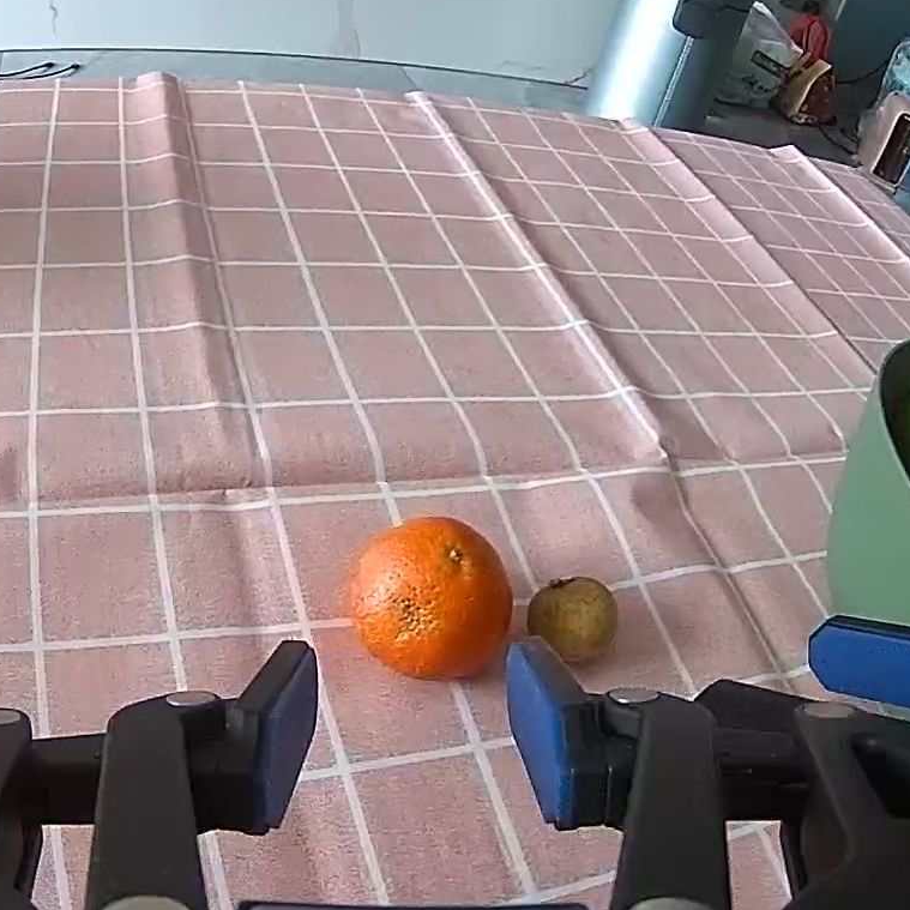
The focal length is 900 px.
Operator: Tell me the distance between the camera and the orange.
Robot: 0.234 m
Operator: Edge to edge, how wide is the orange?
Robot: 0.044 m
